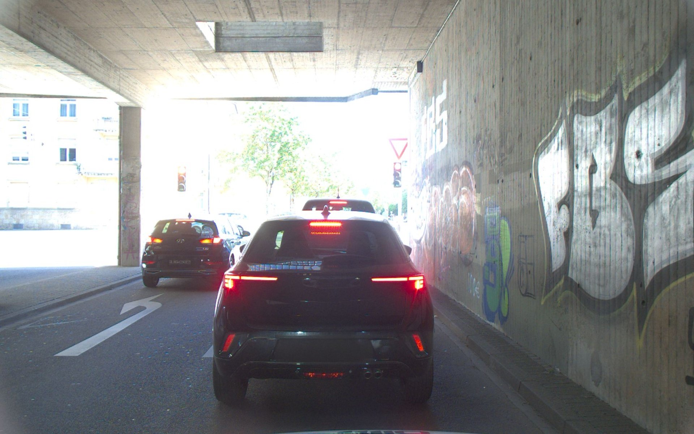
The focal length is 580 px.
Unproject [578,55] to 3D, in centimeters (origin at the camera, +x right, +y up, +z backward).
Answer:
(203, 135, -523)

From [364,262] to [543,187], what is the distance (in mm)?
2604

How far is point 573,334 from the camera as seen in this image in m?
5.32

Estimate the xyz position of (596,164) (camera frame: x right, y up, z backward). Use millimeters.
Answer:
(2076, 397, -4974)

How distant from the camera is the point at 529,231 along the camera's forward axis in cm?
647

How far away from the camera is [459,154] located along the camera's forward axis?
992 cm

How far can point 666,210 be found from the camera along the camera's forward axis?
386 cm

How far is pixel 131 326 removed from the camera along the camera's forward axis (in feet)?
25.8

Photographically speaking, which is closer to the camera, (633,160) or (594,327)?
(633,160)

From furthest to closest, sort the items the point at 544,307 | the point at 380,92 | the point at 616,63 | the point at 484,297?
the point at 380,92, the point at 484,297, the point at 544,307, the point at 616,63

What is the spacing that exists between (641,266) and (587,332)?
1.05 m

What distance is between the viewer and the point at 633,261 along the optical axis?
4.28 m

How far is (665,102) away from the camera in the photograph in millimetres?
3871

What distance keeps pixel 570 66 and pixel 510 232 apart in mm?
2279

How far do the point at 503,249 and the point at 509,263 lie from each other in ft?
0.71

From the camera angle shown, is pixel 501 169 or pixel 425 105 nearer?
pixel 501 169

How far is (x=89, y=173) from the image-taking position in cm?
4691

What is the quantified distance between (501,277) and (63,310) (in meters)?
6.53

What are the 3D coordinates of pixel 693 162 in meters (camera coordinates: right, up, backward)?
(2.09, 0.30, -3.58)

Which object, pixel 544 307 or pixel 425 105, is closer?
pixel 544 307

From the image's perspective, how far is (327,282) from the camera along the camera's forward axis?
13.8ft

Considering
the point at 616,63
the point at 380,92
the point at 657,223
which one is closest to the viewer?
the point at 657,223

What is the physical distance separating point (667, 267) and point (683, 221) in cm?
33
